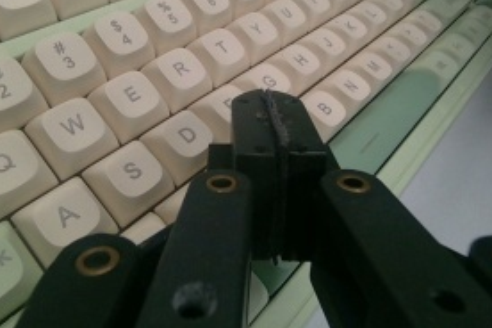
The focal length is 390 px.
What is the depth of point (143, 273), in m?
0.061
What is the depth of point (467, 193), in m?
0.174
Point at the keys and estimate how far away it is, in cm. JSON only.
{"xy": [189, 141], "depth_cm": 10.9}
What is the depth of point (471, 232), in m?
0.163
